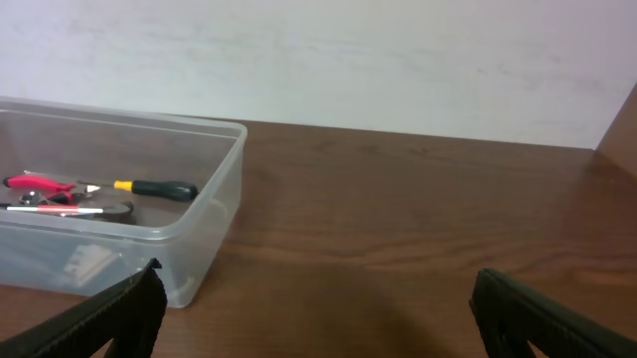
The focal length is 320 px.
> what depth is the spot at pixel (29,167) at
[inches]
roughly 15.8 inches
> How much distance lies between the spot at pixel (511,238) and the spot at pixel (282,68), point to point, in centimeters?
roughly 42.6 centimeters
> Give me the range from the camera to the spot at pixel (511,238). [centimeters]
roughly 39.1 centimeters
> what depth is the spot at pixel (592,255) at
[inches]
roughly 14.8 inches
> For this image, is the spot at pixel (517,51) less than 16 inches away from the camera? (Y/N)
N
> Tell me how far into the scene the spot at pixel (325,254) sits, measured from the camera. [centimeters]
roughly 34.3 centimeters
